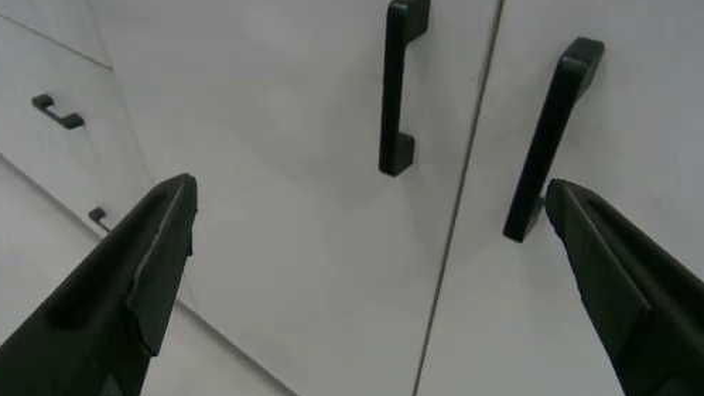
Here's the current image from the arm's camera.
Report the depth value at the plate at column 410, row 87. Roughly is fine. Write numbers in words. no plate in this image
From where the camera is, is the paired door handles at column 393, row 84 the more distant one compared to the point at column 279, row 260? (Y/N) N
80 centimetres — is the point at column 75, row 67 closer than that to the camera? (Y/N) Y
the depth at the point at column 609, row 252? Roughly is fine. Write numbers in words. ten centimetres
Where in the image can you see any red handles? not in the image
